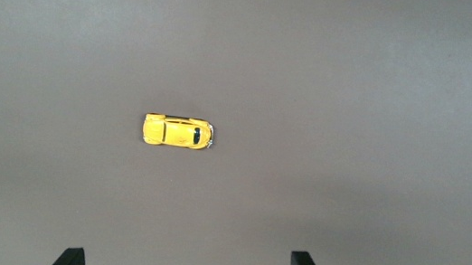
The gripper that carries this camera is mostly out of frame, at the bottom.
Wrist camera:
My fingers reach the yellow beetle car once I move 64 millimetres left, 18 millimetres up and 372 millimetres forward.
